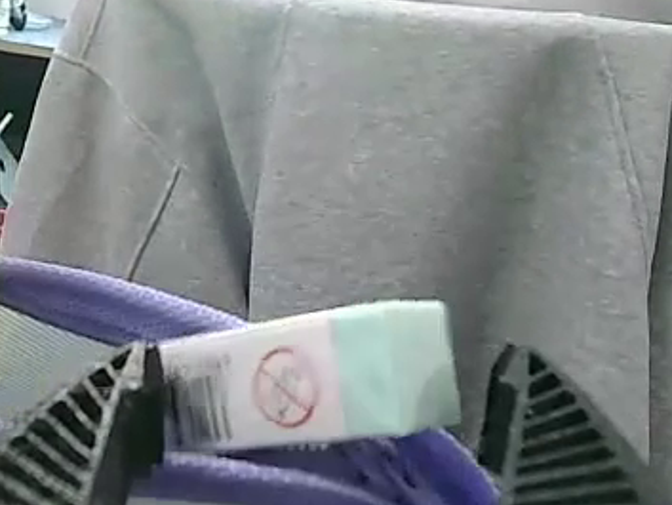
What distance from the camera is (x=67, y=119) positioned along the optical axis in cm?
64.1

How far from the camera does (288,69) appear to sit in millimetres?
557

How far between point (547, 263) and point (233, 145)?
0.733ft

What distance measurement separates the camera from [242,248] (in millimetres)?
630

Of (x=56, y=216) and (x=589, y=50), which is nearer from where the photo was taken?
(x=589, y=50)

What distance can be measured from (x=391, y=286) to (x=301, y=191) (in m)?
0.084

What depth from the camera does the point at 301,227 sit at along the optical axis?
22.26 inches

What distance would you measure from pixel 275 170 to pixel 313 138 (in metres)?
0.034

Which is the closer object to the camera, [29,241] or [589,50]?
[589,50]

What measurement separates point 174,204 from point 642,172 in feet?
1.020

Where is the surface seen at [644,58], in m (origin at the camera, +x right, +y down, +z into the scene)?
(0.171, -0.109, 0.503)

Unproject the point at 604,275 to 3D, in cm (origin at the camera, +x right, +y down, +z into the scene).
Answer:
(15.2, 1.2, 51.7)

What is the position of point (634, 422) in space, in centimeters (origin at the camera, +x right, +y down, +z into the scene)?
(16.8, 9.6, 52.0)

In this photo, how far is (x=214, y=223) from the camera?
2.053 feet

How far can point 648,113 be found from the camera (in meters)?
0.506

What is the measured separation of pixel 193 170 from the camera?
2.030 ft

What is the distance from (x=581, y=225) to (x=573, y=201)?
15 mm

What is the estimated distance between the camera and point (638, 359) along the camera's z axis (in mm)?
516

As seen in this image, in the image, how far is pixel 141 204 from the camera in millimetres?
630

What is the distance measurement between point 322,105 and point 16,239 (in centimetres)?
28.4
